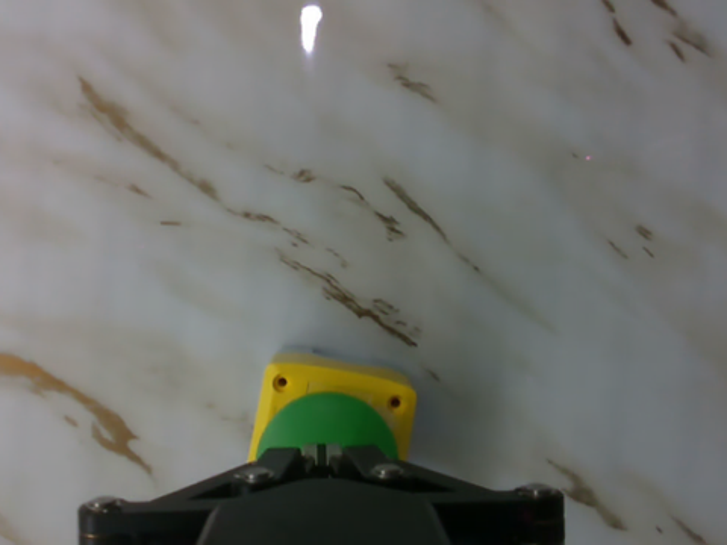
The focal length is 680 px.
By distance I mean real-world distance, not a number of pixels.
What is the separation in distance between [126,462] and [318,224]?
160 mm

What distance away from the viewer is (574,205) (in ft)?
1.186

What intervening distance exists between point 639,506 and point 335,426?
0.694 feet

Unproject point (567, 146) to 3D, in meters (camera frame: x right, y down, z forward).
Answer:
(0.106, -0.066, 0.360)

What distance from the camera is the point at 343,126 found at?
1.168 ft

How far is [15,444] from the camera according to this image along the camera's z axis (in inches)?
13.92

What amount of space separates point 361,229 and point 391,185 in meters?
0.028

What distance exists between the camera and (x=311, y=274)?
1.172 ft

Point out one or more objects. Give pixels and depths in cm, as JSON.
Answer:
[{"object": "green cap", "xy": [327, 420], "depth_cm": 24.2}]

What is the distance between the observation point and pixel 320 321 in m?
0.358

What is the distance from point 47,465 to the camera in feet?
1.163

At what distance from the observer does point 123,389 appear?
35.5cm

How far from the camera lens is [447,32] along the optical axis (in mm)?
356

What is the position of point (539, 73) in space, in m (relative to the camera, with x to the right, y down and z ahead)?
(0.091, -0.103, 0.359)

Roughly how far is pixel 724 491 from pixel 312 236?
253 millimetres
